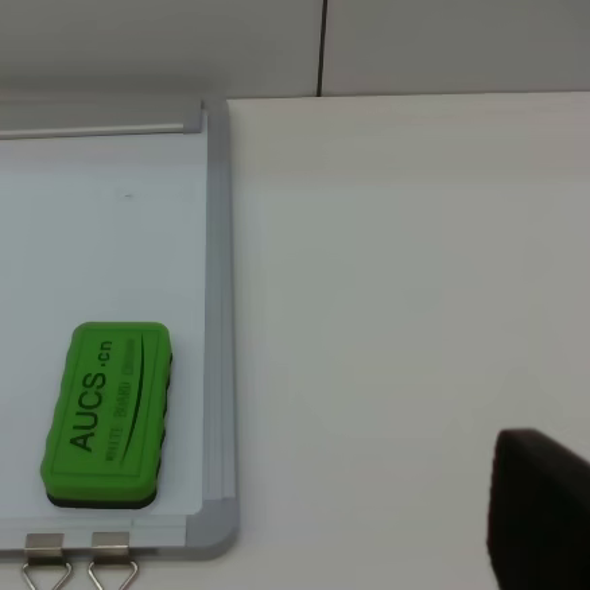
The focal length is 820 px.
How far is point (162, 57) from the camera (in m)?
0.643
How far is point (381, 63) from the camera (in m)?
0.640
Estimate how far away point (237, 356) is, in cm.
47.7
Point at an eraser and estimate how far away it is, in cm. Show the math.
Position in the image: (105, 412)
Edge pixels: (56, 409), (165, 420)
Size in pixels = sqrt((165 - 56)^2 + (420 - 409)^2) = 110 px
Real size: about 5.7 cm
Distance = focal length * real size / size in pixels = 820 * 5.7 / 110 = 42.5 cm
